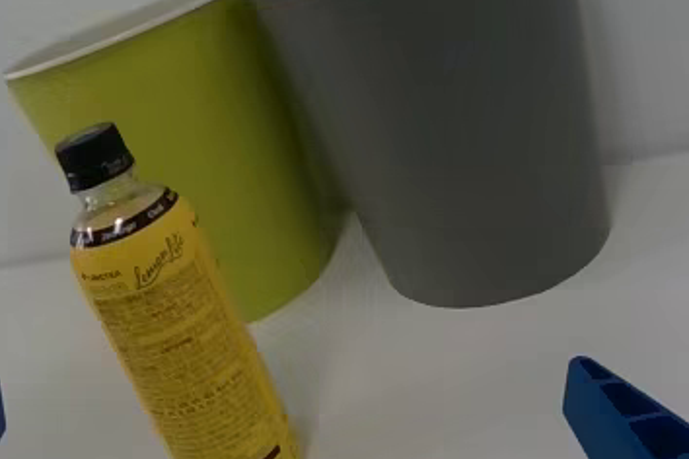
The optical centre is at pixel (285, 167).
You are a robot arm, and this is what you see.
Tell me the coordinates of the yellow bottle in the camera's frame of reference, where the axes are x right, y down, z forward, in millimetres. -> -61, 44, 338
